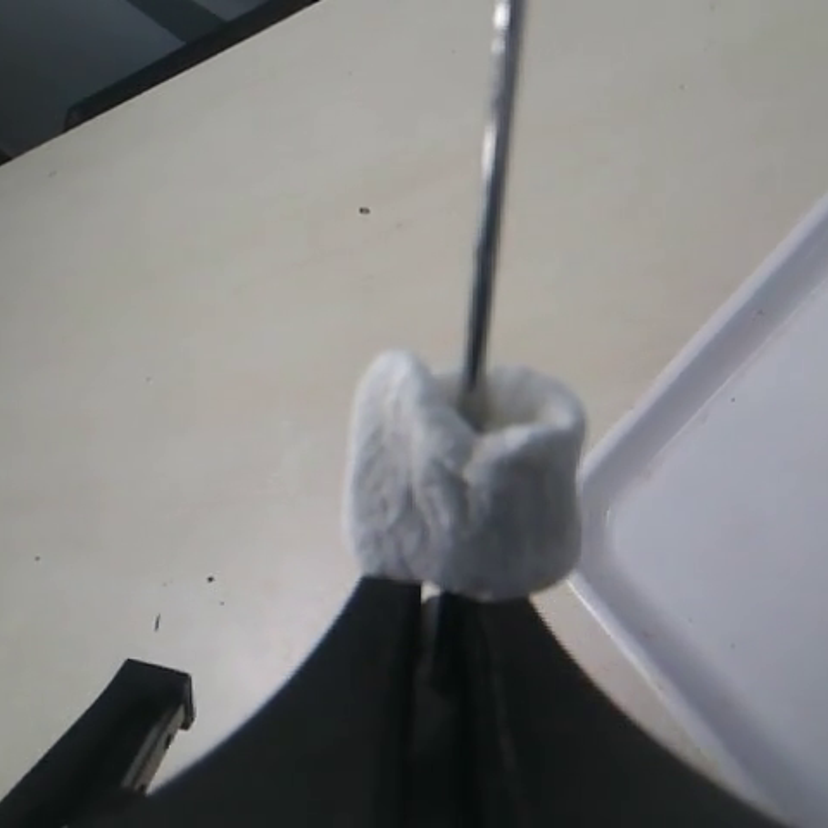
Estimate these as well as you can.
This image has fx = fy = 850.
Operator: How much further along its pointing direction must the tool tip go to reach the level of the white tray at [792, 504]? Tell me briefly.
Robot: About 13.5 centimetres.
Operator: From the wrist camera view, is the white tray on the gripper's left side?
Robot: no
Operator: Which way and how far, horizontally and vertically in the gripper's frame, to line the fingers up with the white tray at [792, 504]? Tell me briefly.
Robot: Move the gripper 11.2 centimetres right and 5.9 centimetres down.
